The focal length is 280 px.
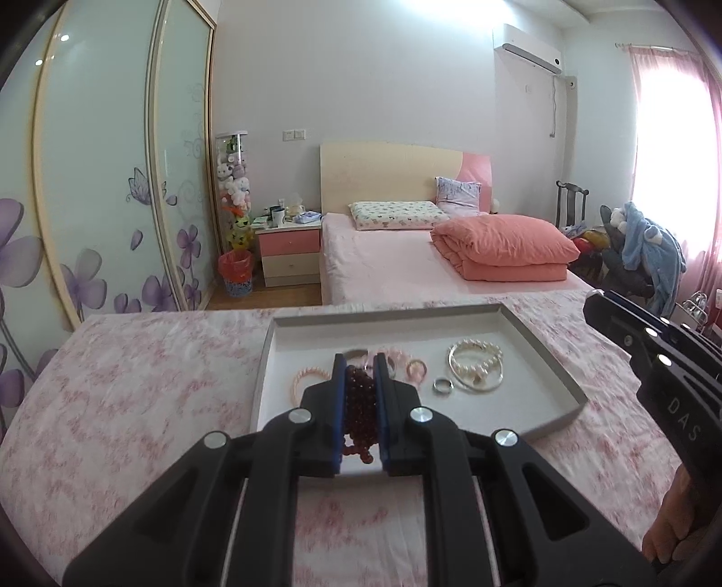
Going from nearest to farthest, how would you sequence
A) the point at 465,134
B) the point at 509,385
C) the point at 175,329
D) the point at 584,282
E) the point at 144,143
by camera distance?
the point at 509,385 → the point at 175,329 → the point at 144,143 → the point at 584,282 → the point at 465,134

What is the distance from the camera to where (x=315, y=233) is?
1871mm

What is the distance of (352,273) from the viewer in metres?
1.247

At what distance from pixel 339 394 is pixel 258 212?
2255mm

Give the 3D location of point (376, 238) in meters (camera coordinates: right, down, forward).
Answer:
(0.098, -0.336, 1.638)

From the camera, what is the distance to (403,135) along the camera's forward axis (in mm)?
1964

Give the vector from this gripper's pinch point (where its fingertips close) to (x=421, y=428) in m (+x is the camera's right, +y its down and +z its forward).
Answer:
(0.018, 0.003, -0.059)

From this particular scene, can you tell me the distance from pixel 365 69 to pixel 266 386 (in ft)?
7.606

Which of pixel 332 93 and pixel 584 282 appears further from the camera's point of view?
pixel 332 93

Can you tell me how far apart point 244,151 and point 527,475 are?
7.415ft

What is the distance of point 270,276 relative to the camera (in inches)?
77.82

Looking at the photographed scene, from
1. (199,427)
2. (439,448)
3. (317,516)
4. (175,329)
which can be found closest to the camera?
(439,448)

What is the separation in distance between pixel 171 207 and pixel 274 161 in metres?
0.925

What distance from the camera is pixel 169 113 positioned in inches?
41.67

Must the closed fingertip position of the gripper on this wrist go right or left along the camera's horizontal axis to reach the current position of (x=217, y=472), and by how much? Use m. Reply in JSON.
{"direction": "left", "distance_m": 0.035}

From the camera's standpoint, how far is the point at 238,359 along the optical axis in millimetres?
314

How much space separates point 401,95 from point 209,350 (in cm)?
228.6

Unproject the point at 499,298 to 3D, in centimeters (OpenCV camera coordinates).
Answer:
(25.1, 0.6, 45.5)

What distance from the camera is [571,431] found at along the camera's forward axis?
0.205 m

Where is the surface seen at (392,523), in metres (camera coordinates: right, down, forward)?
(0.025, 0.171, 0.155)

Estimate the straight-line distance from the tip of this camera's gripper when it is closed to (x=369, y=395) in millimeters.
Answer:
25

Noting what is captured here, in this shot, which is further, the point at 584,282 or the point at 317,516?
the point at 584,282

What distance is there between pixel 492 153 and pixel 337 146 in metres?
1.426

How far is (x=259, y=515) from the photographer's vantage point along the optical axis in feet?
0.132

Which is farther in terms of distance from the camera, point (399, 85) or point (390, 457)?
point (399, 85)

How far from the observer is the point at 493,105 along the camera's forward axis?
188.6 cm

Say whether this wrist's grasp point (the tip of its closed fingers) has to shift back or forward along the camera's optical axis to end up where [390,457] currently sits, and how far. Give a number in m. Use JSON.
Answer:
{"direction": "back", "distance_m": 0.065}
